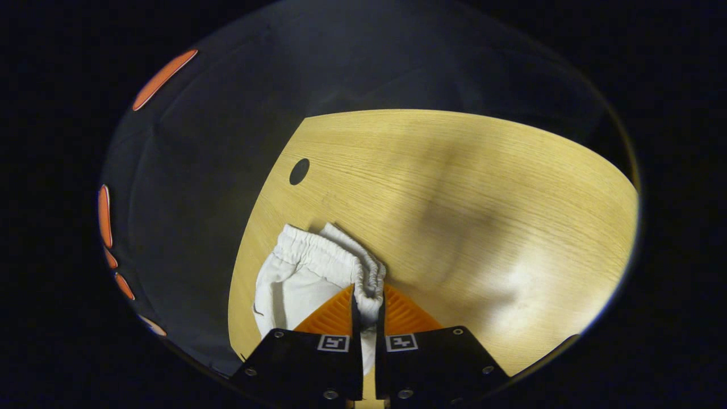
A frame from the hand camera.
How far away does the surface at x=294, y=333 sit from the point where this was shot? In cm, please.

~6.3 cm

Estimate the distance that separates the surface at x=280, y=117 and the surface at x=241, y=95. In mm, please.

~134 mm

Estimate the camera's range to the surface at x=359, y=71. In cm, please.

~37.1 cm

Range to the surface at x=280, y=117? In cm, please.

~37.0 cm

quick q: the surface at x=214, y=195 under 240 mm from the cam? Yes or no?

No

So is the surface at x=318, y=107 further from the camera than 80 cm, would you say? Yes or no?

No

